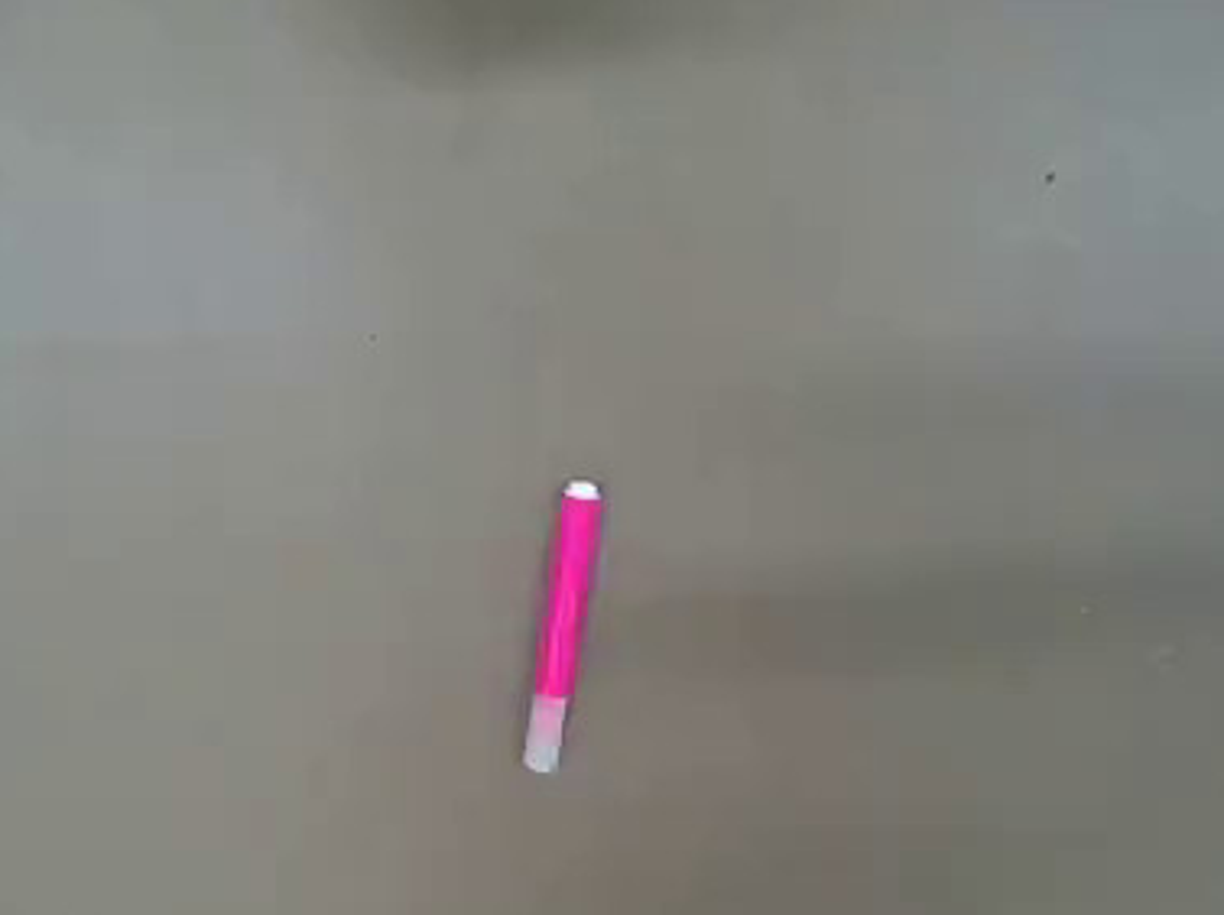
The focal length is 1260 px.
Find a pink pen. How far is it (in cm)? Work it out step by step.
Pixel: (563, 621)
Edges: (544, 774), (582, 481)
Span in the image = sqrt((582 - 544)^2 + (774 - 481)^2) = 295 px
Actual span: about 13.5 cm
Depth = focal length * actual span / span in the image = 1260 * 13.5 / 295 = 57.7 cm
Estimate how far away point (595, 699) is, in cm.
57.7
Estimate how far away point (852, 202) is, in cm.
54.1
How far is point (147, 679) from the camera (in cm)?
57.2
